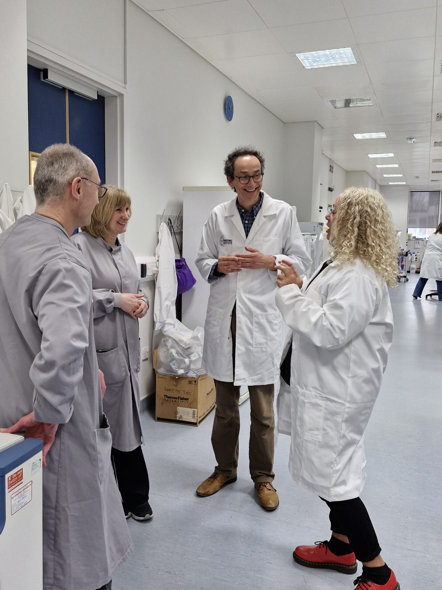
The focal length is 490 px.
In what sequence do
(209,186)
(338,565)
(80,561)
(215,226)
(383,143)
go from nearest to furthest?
(80,561), (338,565), (215,226), (209,186), (383,143)

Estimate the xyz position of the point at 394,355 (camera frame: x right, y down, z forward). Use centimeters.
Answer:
(185, 64, 531)

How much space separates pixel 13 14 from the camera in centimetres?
192

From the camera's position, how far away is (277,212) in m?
2.37

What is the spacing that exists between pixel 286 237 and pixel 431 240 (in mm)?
7701

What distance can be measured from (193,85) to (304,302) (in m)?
3.23

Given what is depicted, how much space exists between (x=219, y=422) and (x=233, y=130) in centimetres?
357

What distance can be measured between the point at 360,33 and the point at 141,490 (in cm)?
360

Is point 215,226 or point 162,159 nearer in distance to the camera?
point 215,226

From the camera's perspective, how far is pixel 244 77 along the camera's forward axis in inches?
195

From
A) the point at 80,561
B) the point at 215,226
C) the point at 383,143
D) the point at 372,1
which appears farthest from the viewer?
the point at 383,143

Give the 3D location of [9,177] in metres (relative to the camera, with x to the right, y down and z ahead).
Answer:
(-0.84, -0.46, 1.92)

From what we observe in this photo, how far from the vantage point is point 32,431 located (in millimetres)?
1226

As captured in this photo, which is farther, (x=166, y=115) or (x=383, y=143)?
(x=383, y=143)

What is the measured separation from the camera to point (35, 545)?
3.35ft

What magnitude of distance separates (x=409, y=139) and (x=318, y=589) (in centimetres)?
775

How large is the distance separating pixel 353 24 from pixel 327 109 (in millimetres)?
2543

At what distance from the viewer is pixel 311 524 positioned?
223 centimetres

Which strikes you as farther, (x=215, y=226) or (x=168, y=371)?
(x=168, y=371)

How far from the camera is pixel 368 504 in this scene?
241 centimetres

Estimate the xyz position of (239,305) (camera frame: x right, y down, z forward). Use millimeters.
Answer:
(89, 48, 2352)

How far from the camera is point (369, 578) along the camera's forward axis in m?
1.72

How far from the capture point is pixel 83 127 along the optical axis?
310 cm
